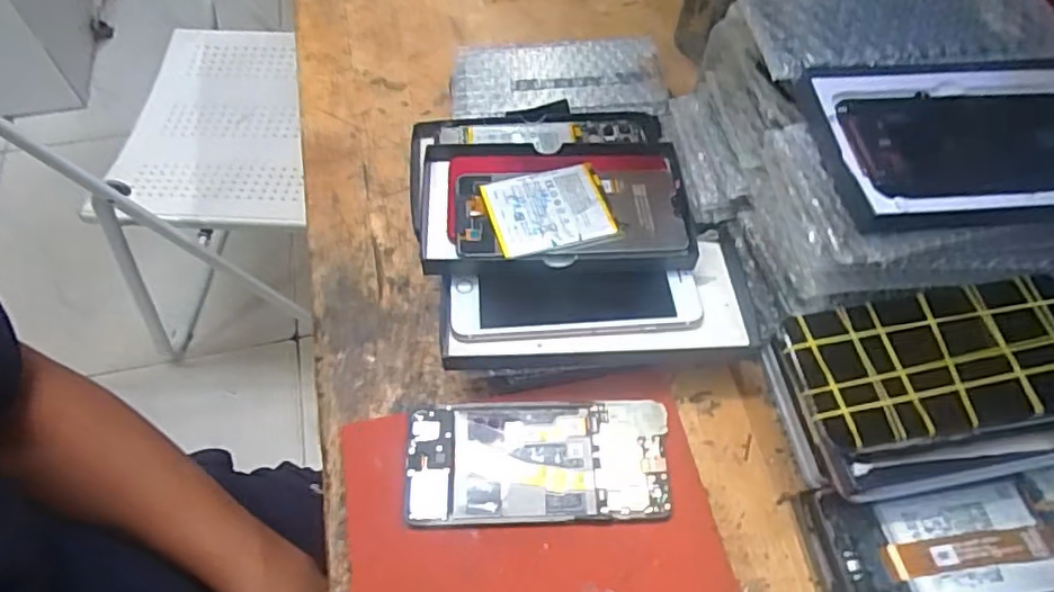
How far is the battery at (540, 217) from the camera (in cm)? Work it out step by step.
Edge pixels: (490, 223), (605, 198)
True size across the line of sight: about 7.9 cm
Size in the image = sqrt((605 - 490)^2 + (223 - 198)^2) = 118 px
Focal length: about 670 px
Distance from the camera = focal length * true size / size in the image = 670 * 7.9 / 118 = 44.9 cm
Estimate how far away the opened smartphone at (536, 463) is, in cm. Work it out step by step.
Edge pixels: (406, 467), (667, 459)
True size across the line of sight: about 15.6 cm
Size in the image = sqrt((667 - 406)^2 + (467 - 459)^2) = 261 px
Distance from the camera = focal length * true size / size in the image = 670 * 15.6 / 261 = 40.0 cm
